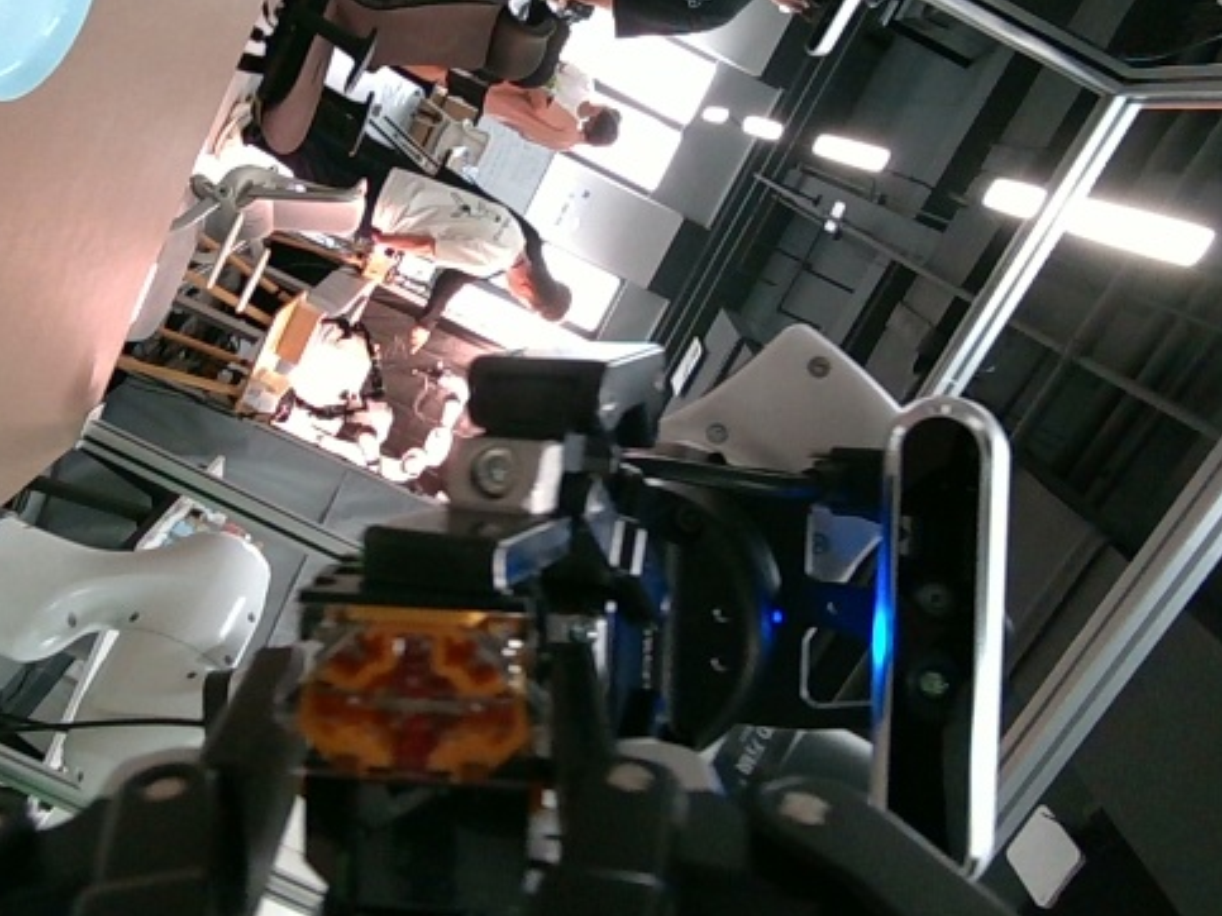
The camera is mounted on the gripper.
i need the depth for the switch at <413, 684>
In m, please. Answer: About 0.133 m.
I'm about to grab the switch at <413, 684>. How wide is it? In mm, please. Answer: About 30 mm.
